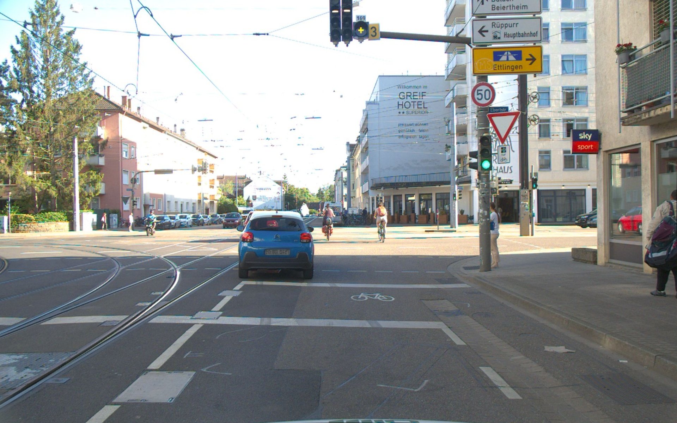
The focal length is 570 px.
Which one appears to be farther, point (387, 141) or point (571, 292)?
point (387, 141)

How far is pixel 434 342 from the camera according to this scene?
6950 mm

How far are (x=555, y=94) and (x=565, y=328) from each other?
49089 millimetres

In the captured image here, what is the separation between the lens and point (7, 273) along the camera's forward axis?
1502 centimetres

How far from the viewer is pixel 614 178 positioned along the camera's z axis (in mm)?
13553

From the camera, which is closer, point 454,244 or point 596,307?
point 596,307

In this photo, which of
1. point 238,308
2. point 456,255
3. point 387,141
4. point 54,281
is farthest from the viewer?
point 387,141

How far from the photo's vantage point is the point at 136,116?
67159mm

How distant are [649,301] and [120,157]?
59.8m

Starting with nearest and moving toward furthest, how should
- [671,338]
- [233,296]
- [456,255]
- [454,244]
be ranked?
[671,338] < [233,296] < [456,255] < [454,244]

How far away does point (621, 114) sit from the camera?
12762 millimetres

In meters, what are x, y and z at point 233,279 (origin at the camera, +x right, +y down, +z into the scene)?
(-2.48, 1.52, 12.81)

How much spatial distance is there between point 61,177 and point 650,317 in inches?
2184

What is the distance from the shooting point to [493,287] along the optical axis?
36.7 ft

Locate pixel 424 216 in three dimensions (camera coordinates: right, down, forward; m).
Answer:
(7.99, 0.80, 56.45)

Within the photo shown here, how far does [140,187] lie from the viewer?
66.7m

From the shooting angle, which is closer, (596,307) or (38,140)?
(596,307)

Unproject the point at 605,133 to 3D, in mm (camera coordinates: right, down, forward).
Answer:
(6202, -1686, 13500)

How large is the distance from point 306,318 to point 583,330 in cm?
380

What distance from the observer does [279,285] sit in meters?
11.8

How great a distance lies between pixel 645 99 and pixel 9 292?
1265 centimetres

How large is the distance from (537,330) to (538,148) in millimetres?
48333

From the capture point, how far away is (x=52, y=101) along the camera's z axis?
4843 cm
